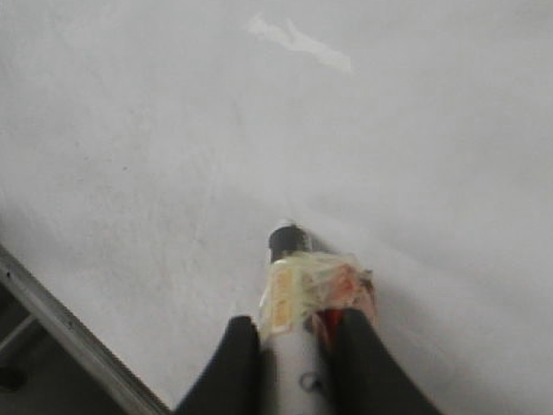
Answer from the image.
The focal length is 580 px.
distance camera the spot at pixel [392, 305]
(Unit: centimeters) Looks like 22.0 centimeters.
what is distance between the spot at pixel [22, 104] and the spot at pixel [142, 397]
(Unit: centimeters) The distance is about 18.3 centimeters.
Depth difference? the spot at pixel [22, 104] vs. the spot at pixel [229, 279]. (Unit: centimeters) Around 8.2 centimeters, I think.
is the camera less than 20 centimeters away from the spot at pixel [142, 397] Nope
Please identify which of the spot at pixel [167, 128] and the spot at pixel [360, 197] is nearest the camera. Going with the spot at pixel [360, 197].
